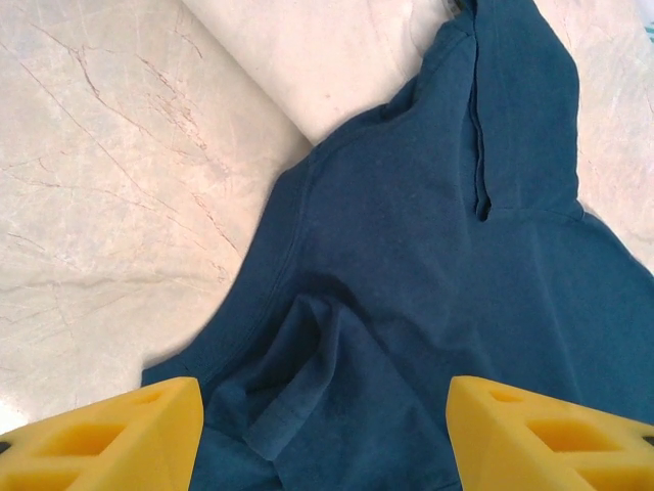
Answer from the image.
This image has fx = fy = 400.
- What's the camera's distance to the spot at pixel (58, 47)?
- The distance from the camera to the spot at pixel (58, 47) is 19.3 centimetres.
